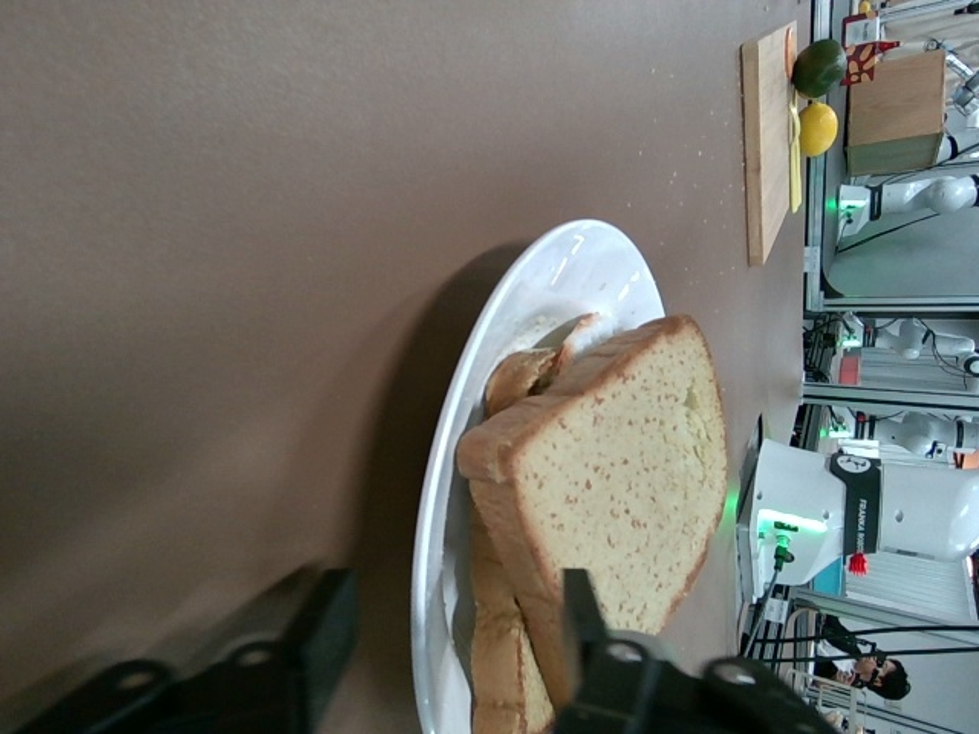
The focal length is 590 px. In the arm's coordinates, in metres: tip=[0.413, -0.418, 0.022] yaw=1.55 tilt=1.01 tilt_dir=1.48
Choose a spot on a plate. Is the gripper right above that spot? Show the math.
Plate: pixel (583, 268)
Where the gripper would land: (377, 571)
Gap right in the picture ≈ 0.098 m
Gap up in the picture ≈ 0.091 m
Picture right, in the arm's axes = (cos(yaw), sin(yaw)) = (cos(1.55), sin(1.55)) = (0.021, 1.000)
Picture up, in the arm's axes = (-sin(yaw), cos(yaw)) = (-1.000, 0.021)
Move = gap right × picture right + gap up × picture up = 0.098 × (0.021, 1.000) + 0.091 × (-1.000, 0.021) = (-0.089, 0.100) m
Goal = tip + move = (0.413, -0.418) + (-0.089, 0.100) = (0.324, -0.318) m
Distance to move = √((-0.089)² + 0.100²) = 0.134 m
Lined up (within 0.02 m)? 0.134 ≥ 0.02, so no
